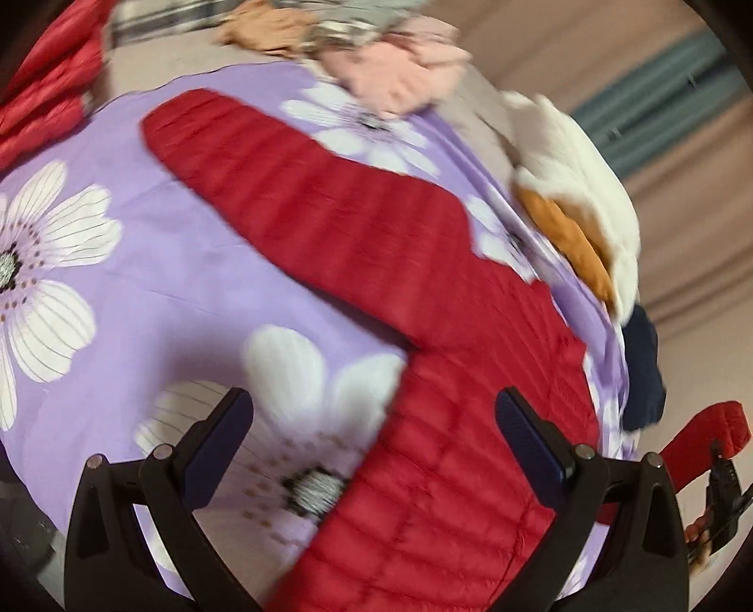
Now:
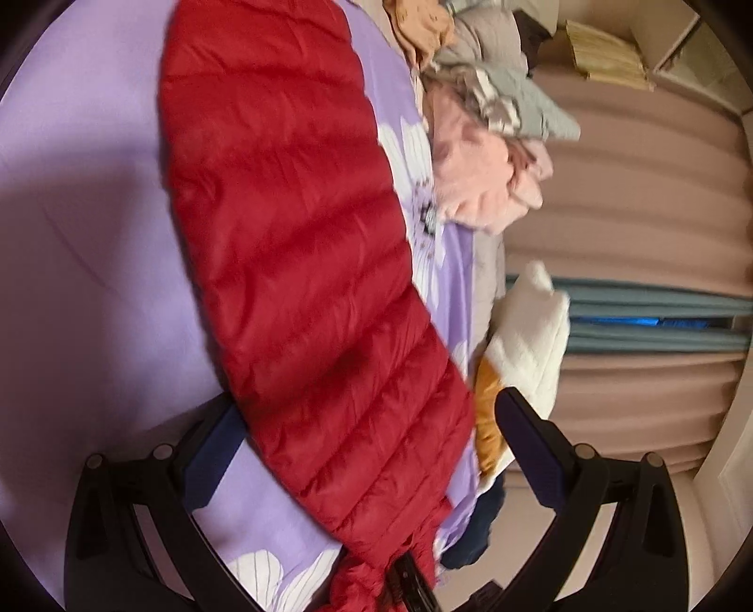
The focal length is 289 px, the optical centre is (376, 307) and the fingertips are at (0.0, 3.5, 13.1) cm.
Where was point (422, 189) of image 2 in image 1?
[351, 111]
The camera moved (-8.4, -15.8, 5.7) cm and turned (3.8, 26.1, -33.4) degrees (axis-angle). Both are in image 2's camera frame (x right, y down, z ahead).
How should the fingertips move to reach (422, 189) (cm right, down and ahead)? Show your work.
Same point in image 1: (351, 111)
Lens distortion: too large to triangulate
Depth by eye ≈ 31.3 cm
Right of the camera ≈ 5.3 cm
Down from the camera ≈ -13.7 cm
From the fingertips = (right, down, depth) - fingertips = (5.3, -13.7, 31.3) - (0.0, 3.5, 13.1) = (5.3, -17.2, 18.2) cm
Between the fingers? no
